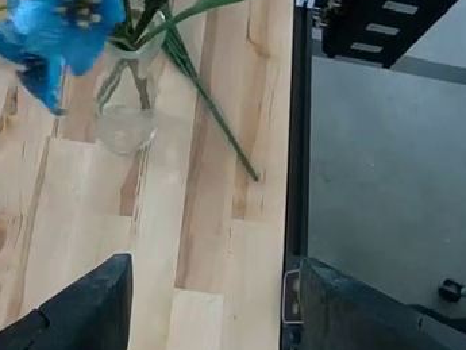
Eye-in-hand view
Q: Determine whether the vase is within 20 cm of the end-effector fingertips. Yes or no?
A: no
